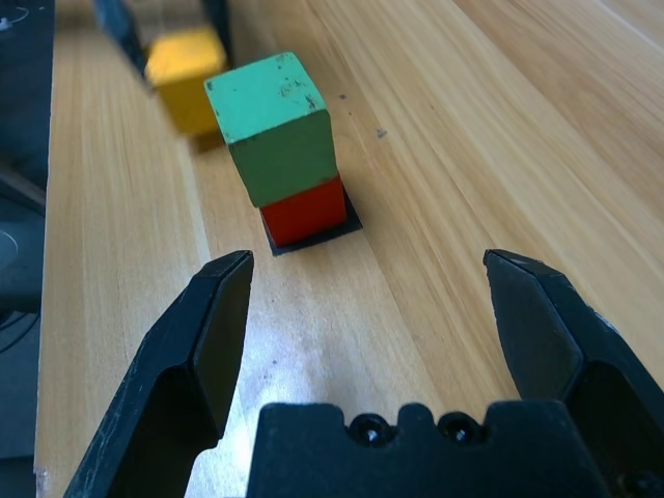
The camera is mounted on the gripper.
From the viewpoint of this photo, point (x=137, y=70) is 23.4 centimeters away.
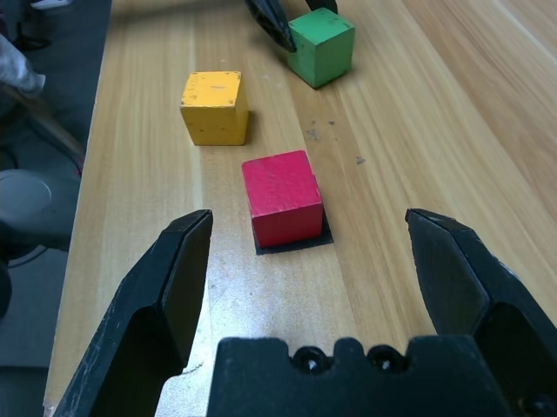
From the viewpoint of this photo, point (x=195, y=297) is 10.2 centimeters away.
